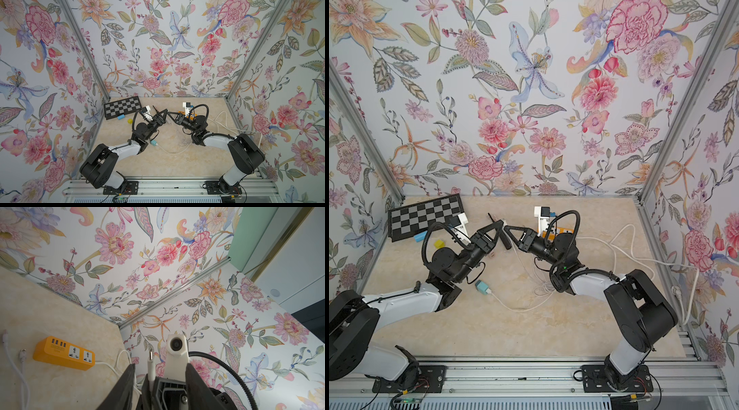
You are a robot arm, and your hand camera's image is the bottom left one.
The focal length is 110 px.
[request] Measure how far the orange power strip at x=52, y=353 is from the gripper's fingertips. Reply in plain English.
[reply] It's 33.1 cm.
